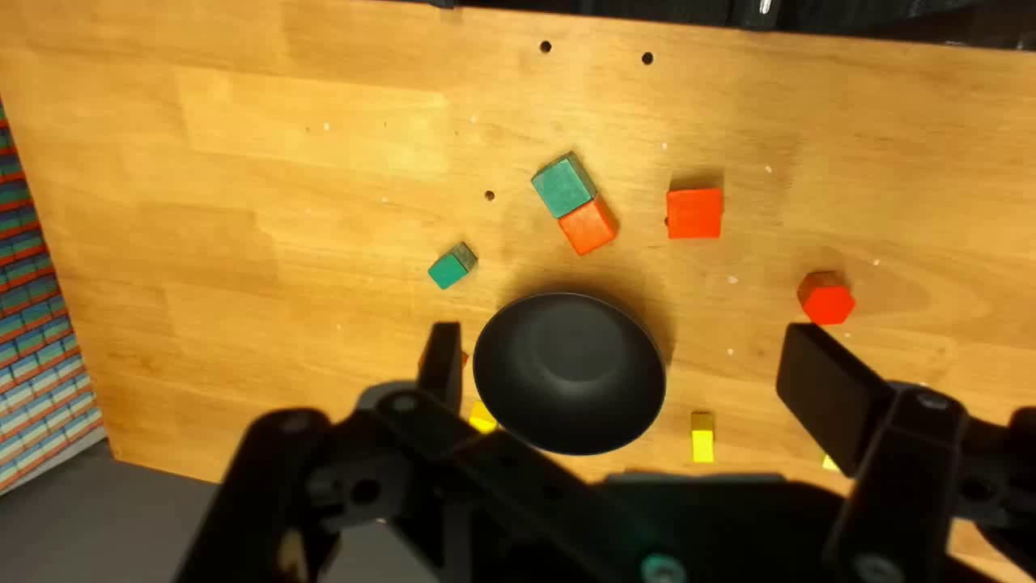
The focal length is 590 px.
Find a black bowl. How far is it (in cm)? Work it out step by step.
Location: (577, 344)
Endpoints: (482, 330), (656, 417)
Apparent span = sqrt((656 - 482)**2 + (417 - 330)**2) = 195 px
True span ~ 17.6 cm
Depth = focal length * true span / apparent span = 590 * 17.6 / 195 = 53.3 cm
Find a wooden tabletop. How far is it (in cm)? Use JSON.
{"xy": [243, 311], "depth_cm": 66.5}
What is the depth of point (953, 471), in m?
0.088
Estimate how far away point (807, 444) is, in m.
0.572
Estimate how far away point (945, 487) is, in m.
0.085
